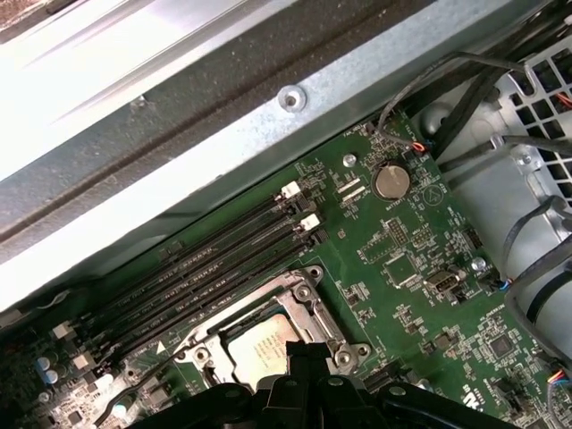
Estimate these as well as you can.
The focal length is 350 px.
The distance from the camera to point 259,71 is 0.059 m.
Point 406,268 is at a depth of 0.213 m.
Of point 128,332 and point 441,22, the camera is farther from point 128,332.
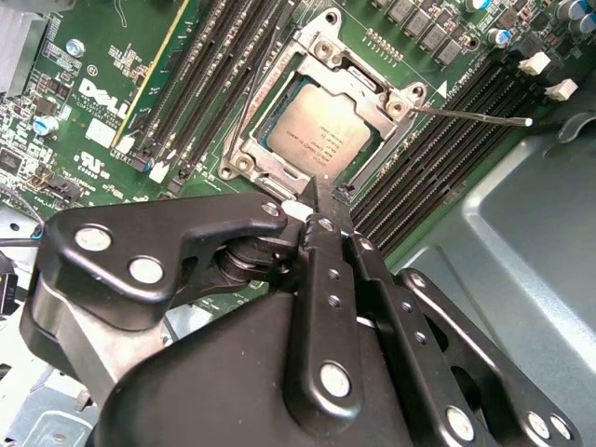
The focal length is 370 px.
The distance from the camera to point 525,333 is 0.140 m.
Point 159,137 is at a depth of 0.192 m.
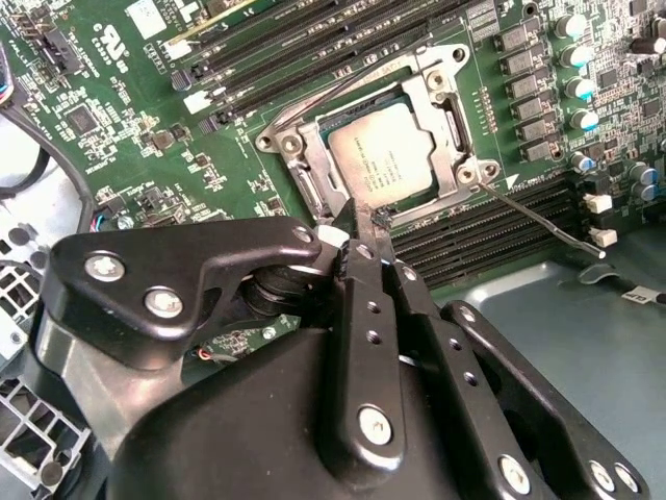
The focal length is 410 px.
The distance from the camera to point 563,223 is 0.211 m.
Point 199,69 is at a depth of 0.168 m.
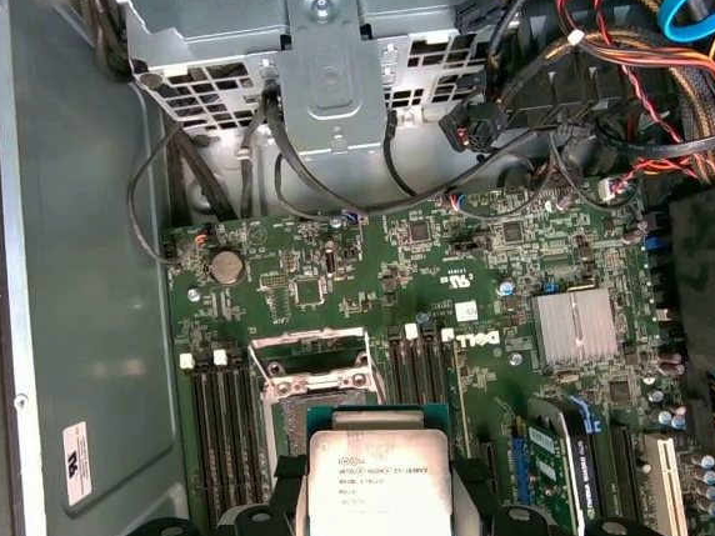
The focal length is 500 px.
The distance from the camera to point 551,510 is 0.258 m.
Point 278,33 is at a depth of 0.242 m.
